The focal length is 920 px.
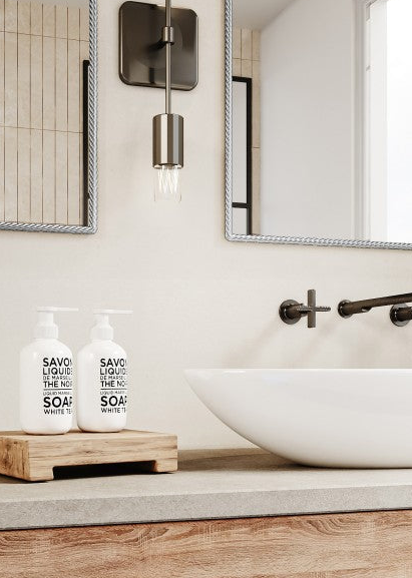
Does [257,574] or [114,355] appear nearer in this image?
[257,574]

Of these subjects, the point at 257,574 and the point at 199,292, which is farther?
the point at 199,292

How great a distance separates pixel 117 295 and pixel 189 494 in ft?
2.13

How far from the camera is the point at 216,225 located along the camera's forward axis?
1.72m

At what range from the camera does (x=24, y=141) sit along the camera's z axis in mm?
1599

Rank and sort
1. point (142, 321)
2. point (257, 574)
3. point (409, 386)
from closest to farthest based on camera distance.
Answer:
point (257, 574), point (409, 386), point (142, 321)

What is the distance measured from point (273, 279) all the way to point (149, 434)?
1.94 ft

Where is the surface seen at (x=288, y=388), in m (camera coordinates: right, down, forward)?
(0.11, 0.14, 1.25)

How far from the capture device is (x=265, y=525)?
42.2 inches

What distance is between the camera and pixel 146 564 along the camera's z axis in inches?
39.8

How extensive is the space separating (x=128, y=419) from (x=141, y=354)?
119 millimetres

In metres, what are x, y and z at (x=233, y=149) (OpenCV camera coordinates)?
(0.05, -0.25, 1.74)

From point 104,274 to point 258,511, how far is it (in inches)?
26.5

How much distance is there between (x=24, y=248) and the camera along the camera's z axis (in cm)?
158

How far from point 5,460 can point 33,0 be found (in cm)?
85

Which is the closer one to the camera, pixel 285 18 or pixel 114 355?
pixel 114 355

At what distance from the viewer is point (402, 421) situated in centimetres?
125

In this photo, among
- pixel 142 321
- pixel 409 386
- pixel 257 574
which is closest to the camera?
pixel 257 574

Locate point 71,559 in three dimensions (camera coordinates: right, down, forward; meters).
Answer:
(-0.15, 0.30, 0.98)

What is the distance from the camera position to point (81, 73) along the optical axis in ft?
5.41

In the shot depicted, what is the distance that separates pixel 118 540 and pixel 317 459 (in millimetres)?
394

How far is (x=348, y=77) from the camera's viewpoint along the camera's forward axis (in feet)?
6.04

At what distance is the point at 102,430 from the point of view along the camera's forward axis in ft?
4.11
